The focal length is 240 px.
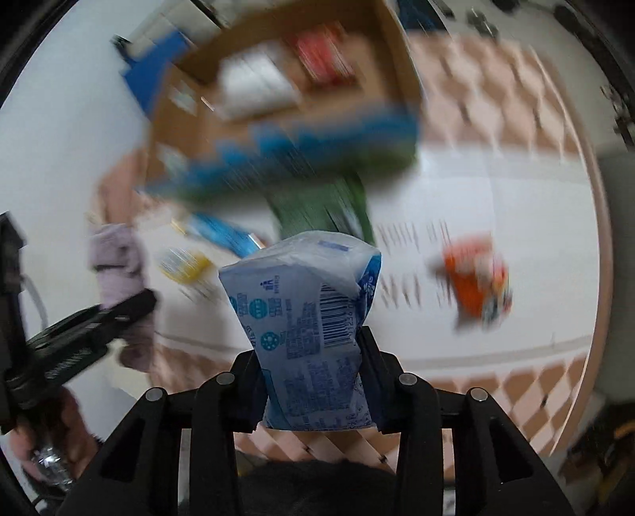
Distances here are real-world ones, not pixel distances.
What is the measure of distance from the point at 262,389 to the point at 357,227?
20.2 centimetres

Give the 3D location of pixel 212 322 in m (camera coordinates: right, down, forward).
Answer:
(-0.166, 0.085, 0.363)

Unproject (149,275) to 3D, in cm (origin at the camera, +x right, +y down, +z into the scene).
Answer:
(-34.5, 1.2, 42.1)

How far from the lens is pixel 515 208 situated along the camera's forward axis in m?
0.210

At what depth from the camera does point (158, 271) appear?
1.344ft

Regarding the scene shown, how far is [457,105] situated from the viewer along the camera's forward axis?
0.221 metres

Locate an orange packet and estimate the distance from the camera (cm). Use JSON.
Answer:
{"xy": [476, 282], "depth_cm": 21.0}

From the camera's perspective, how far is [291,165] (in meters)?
0.262

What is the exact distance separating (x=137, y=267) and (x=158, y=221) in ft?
1.085

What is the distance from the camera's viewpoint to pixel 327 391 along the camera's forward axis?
95mm

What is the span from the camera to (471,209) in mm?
231

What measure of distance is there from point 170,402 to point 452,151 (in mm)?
328

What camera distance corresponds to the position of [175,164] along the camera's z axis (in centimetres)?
30.8

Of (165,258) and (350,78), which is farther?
(165,258)

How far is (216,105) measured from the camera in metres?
0.335

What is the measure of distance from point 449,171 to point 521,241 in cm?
12.0

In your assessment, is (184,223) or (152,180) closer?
(152,180)

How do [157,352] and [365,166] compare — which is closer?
[365,166]

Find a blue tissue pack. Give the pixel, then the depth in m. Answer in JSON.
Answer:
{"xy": [314, 326], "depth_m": 0.092}
